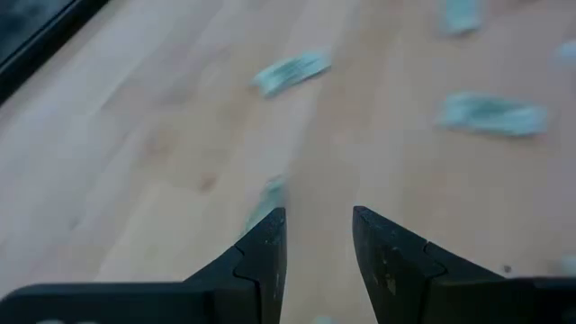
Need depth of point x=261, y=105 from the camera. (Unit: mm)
It's roughly 240 millimetres from the lens.
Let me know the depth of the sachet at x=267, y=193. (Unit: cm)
It's about 19.9 centimetres away.
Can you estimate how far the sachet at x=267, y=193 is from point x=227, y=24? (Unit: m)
Straight line: 0.204 metres.
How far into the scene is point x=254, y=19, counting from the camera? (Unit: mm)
About 304 millimetres from the camera.
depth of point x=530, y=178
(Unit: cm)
It's roughly 18.0 centimetres from the lens.
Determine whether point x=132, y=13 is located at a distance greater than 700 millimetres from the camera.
no
